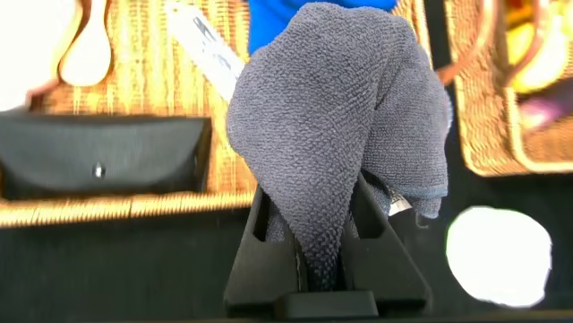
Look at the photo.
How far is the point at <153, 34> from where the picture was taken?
Depth: 0.29 m.
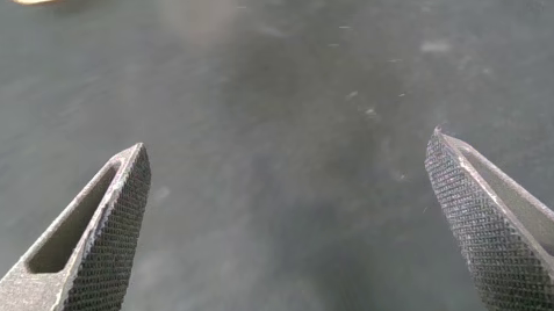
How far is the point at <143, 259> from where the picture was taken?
Depth: 0.28 m.
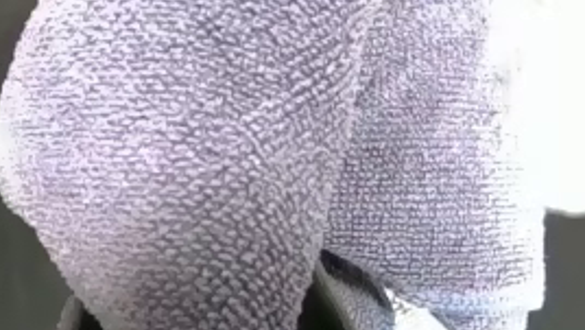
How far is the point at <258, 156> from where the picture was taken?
Depth: 0.07 m.
